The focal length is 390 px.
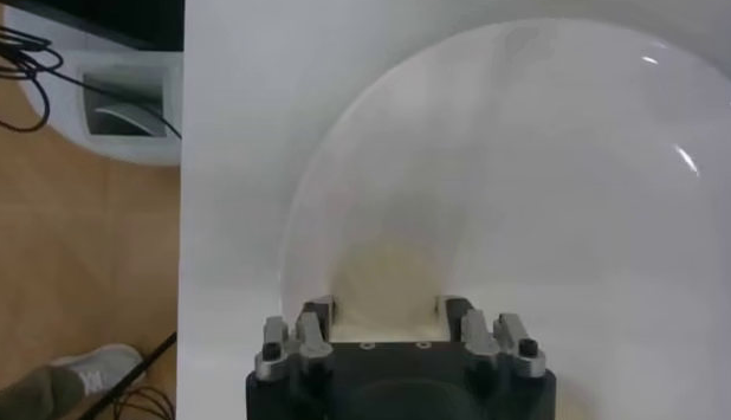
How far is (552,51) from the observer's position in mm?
223

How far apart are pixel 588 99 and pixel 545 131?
0.030 metres

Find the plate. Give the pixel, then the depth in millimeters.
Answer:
(555, 169), 239 millimeters

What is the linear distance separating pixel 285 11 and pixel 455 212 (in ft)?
0.554

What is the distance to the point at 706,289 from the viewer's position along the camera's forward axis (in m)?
0.237

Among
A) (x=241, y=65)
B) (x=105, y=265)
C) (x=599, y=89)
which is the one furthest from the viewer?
(x=105, y=265)

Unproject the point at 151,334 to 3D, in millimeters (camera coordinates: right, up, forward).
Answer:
(-580, -337, 1049)

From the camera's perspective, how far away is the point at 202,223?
0.261m

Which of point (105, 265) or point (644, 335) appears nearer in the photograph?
point (644, 335)

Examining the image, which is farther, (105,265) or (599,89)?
(105,265)

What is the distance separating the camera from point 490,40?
0.222 meters

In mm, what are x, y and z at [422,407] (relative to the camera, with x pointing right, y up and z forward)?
(19, -65, 126)

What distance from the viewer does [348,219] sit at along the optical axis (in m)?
0.243

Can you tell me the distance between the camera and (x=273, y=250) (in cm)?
25.8

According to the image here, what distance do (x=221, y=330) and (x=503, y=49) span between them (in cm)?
25.0

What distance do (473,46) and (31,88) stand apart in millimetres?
988

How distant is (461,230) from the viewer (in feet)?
0.807

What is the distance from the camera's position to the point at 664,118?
22.8cm
